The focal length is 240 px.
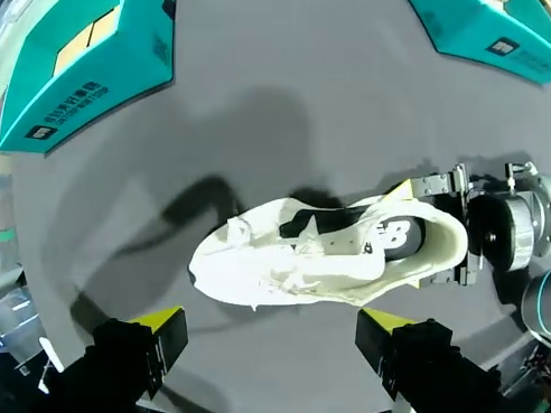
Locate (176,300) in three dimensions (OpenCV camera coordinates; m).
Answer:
(-0.147, 0.135, 0.307)

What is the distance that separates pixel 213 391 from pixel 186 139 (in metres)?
0.413

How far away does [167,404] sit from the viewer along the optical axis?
0.332 m

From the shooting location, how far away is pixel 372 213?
199 mm

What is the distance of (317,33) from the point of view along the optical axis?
0.262 m

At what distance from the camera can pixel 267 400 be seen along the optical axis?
1.001ft

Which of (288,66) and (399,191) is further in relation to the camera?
(288,66)

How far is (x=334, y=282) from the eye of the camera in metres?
0.201

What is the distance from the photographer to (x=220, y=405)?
316 millimetres

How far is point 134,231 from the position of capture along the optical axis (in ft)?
1.006

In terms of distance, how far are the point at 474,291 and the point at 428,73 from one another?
34.1 cm

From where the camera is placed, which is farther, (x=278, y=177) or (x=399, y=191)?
(x=278, y=177)

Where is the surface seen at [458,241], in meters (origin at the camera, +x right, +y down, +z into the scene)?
(0.153, 0.026, 0.154)

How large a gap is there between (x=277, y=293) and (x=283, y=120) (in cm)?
19.8

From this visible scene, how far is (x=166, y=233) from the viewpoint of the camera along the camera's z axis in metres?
0.301

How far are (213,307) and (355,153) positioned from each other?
27.5 centimetres

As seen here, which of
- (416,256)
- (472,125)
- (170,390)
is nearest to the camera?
(416,256)

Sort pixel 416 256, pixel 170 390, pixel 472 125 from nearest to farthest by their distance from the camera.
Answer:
pixel 416 256
pixel 472 125
pixel 170 390

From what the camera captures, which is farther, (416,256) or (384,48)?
(384,48)

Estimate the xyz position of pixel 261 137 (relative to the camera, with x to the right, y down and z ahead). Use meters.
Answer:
(-0.017, -0.085, 0.280)

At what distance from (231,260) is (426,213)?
0.190 meters

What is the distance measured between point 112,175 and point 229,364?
0.348 meters

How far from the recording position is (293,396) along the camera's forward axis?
0.983 feet
